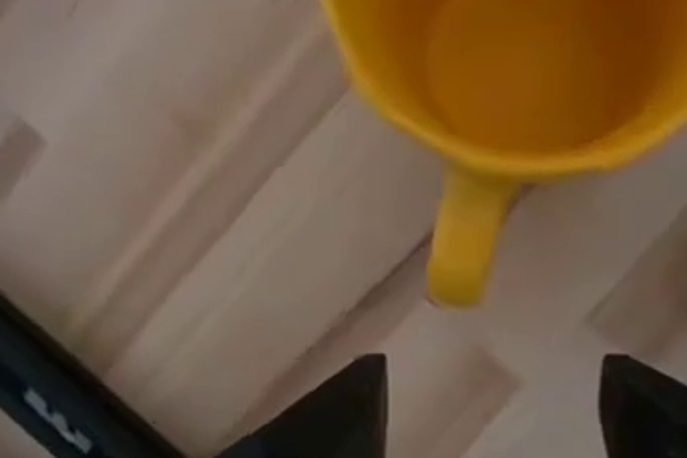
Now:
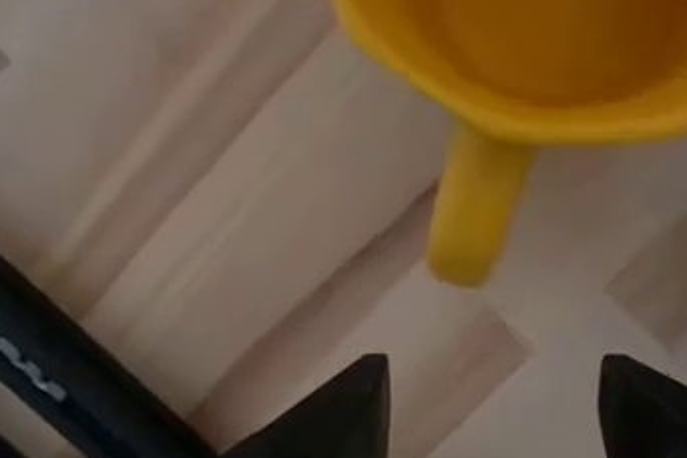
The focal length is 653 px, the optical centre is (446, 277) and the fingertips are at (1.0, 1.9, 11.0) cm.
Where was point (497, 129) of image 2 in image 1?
[483, 167]
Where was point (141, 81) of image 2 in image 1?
[163, 156]
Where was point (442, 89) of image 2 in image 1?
[436, 137]
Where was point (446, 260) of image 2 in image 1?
[442, 286]
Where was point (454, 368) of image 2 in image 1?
[451, 404]
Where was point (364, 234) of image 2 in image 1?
[368, 280]
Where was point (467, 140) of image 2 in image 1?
[456, 184]
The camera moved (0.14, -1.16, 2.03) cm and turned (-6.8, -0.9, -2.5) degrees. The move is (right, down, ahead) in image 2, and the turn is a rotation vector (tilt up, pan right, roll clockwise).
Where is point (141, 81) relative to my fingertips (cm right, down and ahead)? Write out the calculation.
Same point in image 1: (163, 156)
Lens distortion: small
Without the rotation = (163, 156) rotated by (6.8, 0.9, 2.5) degrees = (174, 62)
Shift in x = 174 - 141 = 33 px
Pixels from centre = 174 - 446 = -272 px
Depth = (focal length * move right - pixels from centre * move ahead) / shift = (653 * 0.14 - (-272) * 2.03) / 33 = (91.42 - (-552.16)) / 33 = 643.58 / 33 = 19.5 cm
Right of the camera = (x - centre x) * depth / focal length = (141 - 446) * 19.5 / 653 = -9.1 cm
Down from the camera = (y - centre y) * depth / focal length = (81 - 277) * 19.5 / 653 = -5.9 cm
From the fingertips = (right, down, depth) - fingertips = (-9.1, -5.9, 19.5) - (1.0, 1.9, 11.0) = (-10.1, -7.8, 8.5) cm
Between the fingers? no
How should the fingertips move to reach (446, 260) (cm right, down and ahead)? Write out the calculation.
Same point in image 1: (442, 286)
Lens distortion: small
Without the rotation = (442, 286) rotated by (6.8, 0.9, 2.5) degrees = (454, 208)
Shift in y = 208 - 260 = -52 px
Pixels from centre = 208 - 277 = -69 px
Depth = (focal length * move down - pixels from centre * move ahead) / shift = (653 * (-1.16) - (-69) * 2.03) / (-52) = (-757.48 - (-140.07)) / (-52) = -617.41 / (-52) = 11.9 cm
Right of the camera = (x - centre x) * depth / focal length = (446 - 446) * 11.9 / 653 = 0.0 cm
Down from the camera = (y - centre y) * depth / focal length = (260 - 277) * 11.9 / 653 = -0.3 cm
From the fingertips = (right, down, depth) - fingertips = (0.0, -0.3, 11.9) - (1.0, 1.9, 11.0) = (-1.0, -2.2, 0.9) cm
Between the fingers? no
